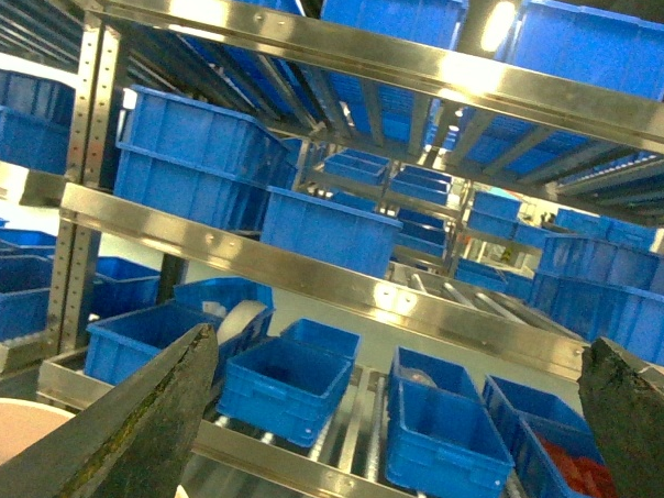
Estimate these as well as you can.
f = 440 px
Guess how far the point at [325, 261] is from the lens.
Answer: Approximately 115.0 cm.
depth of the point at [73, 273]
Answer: It's about 144.0 cm away.
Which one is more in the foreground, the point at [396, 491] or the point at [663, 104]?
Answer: I'd say the point at [663, 104].
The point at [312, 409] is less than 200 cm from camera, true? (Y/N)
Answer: Y.
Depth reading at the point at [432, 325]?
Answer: About 107.8 cm from the camera.
